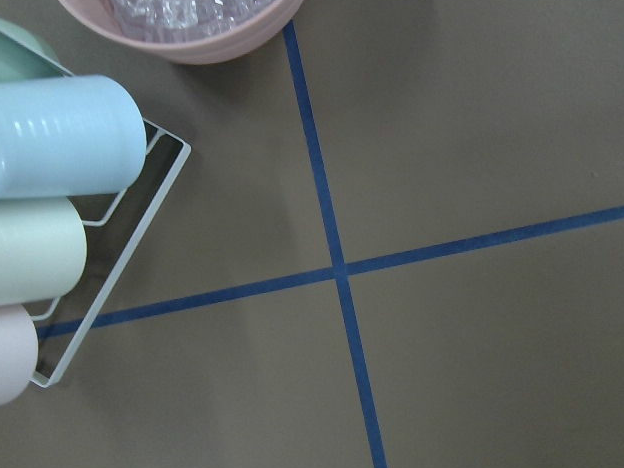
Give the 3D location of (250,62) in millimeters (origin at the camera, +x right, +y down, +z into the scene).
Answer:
(-50, -140, 381)

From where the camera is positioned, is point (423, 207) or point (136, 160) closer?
point (136, 160)

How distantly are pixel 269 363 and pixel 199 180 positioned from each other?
0.515 feet

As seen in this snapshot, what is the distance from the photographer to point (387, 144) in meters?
0.369

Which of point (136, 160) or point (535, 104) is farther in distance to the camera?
point (535, 104)

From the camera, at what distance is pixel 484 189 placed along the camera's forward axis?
361 mm

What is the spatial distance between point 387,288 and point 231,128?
0.179 meters

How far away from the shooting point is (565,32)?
1.190 ft

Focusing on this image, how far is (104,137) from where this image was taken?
26.6 cm

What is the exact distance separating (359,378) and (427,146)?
0.189 metres

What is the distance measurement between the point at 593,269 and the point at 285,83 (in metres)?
0.280

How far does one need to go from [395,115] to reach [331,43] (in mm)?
79

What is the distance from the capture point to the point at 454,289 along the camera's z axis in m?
0.359

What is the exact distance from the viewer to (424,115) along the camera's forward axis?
1.207 feet

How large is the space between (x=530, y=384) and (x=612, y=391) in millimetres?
60

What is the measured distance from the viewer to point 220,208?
376mm

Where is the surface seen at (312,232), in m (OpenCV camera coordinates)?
(0.000, -0.001, 0.369)

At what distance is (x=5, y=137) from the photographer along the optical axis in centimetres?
22.7

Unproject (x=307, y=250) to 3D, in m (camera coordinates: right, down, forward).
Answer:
(-0.004, 0.013, 0.369)

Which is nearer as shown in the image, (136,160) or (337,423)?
(136,160)

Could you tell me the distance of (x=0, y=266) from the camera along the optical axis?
0.823 ft
